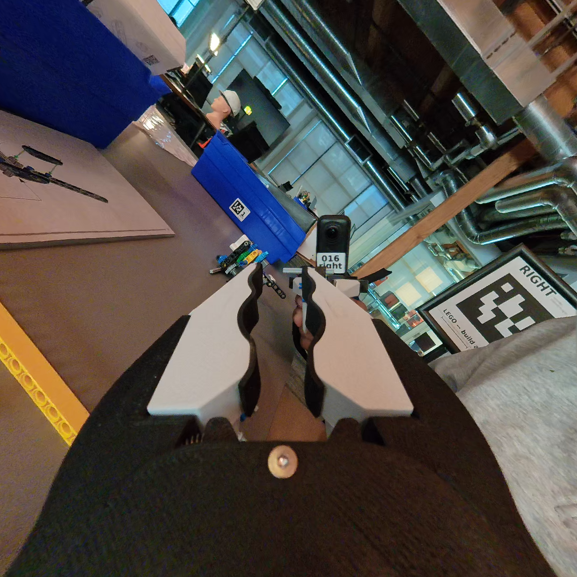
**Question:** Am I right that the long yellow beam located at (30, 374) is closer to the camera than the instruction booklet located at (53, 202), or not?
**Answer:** yep

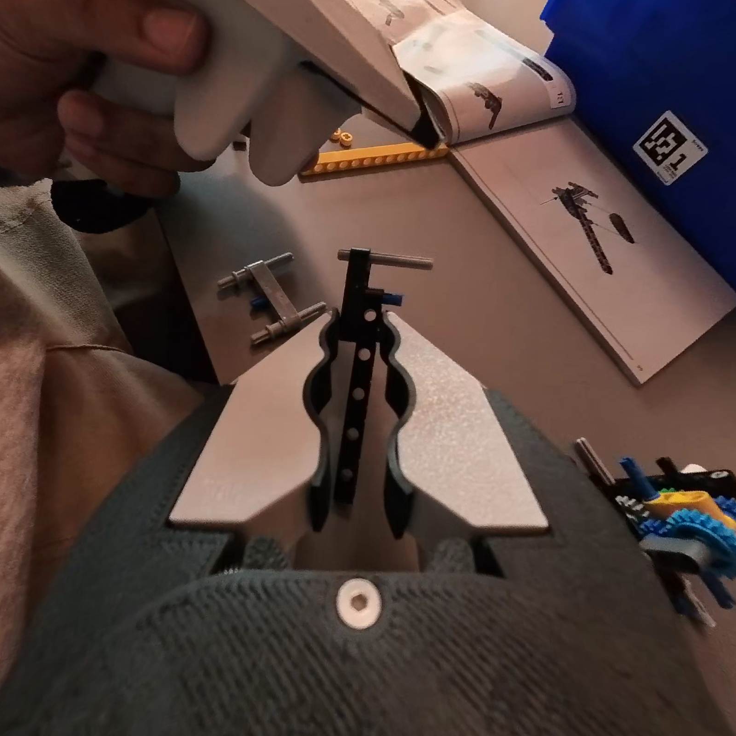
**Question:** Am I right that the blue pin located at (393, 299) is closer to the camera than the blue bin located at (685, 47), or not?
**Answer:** yep

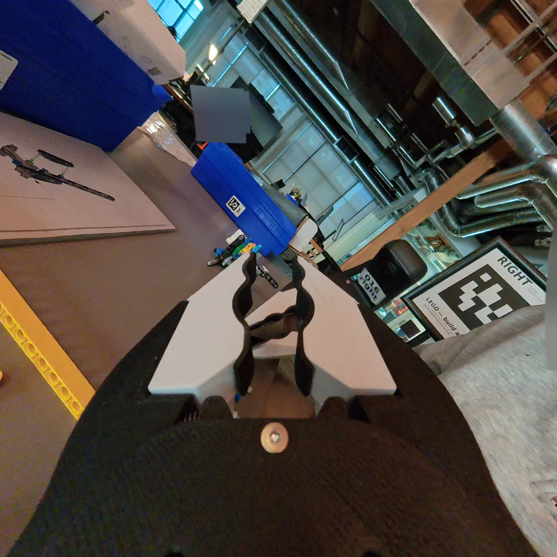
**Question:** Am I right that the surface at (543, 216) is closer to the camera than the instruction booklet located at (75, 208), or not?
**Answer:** nope

